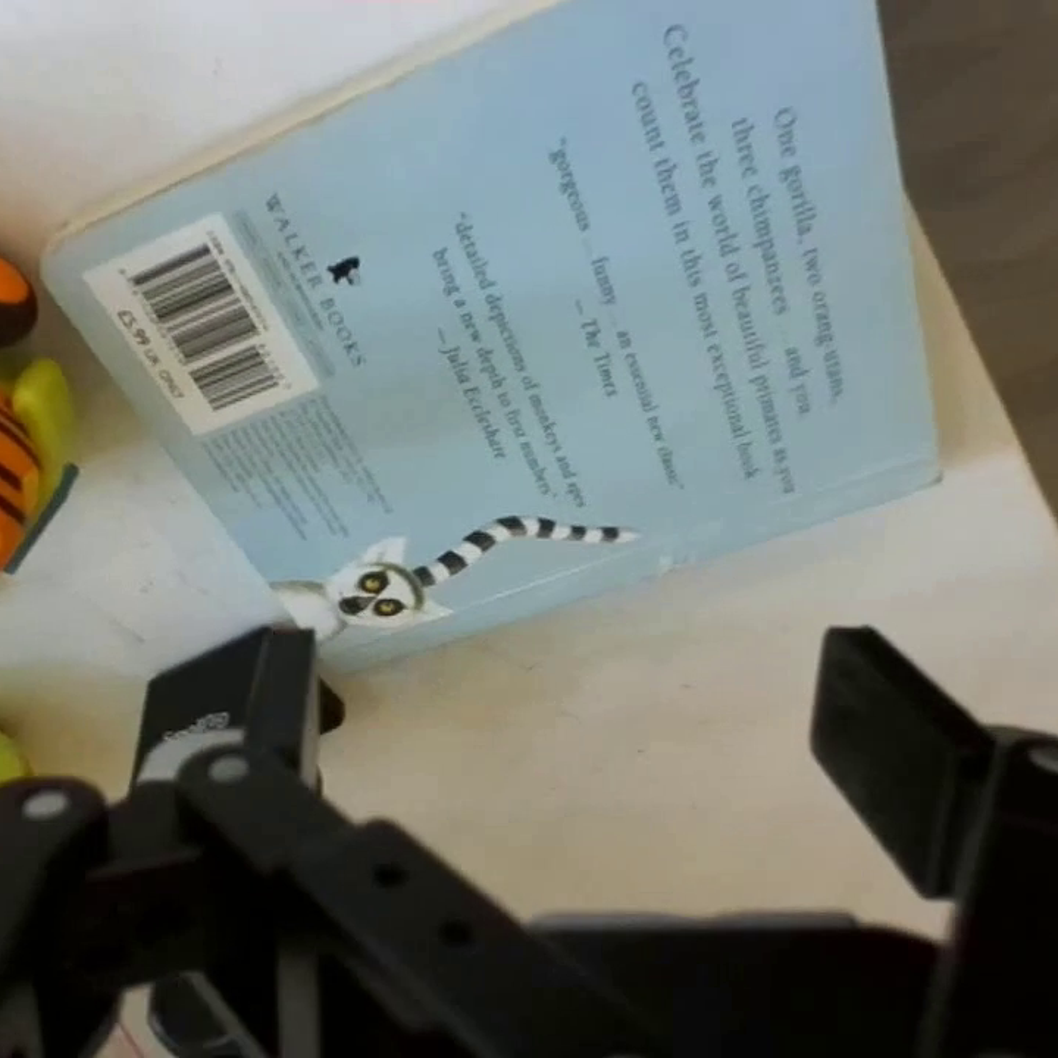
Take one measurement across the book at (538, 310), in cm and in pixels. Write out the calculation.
Real size ≈ 19.3 cm
Opposite edges: (155, 434), (901, 193)
Apparent size = √((901 − 155)² + (434 − 193)²) = 784 px
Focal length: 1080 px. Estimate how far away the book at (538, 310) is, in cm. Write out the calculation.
Depth = focal length × real size ÷ apparent size = 1080 × 19.3 ÷ 784 = 26.6 cm
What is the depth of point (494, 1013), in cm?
7.5
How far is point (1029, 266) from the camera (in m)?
0.800
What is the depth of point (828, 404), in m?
0.289
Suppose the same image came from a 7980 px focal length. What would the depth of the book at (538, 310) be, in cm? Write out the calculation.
Depth = focal length × real size ÷ apparent size = 7980 × 19.3 ÷ 784 = 196.4 cm
